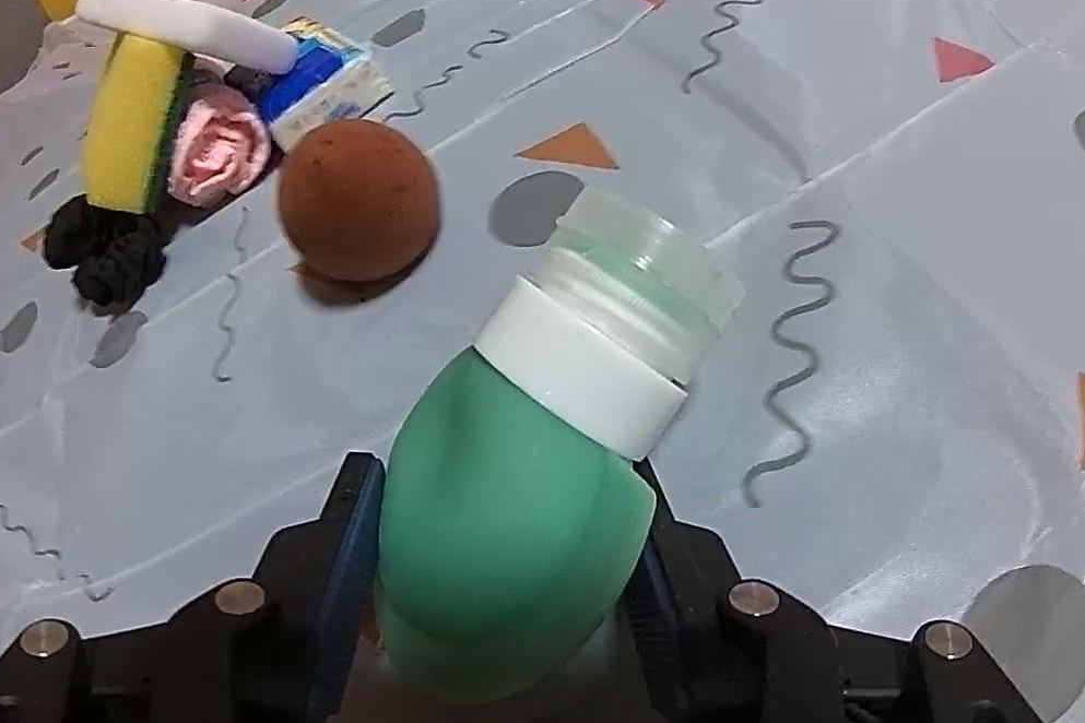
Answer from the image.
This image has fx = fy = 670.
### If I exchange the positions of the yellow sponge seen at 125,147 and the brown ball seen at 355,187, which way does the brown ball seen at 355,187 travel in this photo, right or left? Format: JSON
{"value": "left"}

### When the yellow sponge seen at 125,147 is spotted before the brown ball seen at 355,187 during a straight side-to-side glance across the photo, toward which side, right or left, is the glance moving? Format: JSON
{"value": "right"}

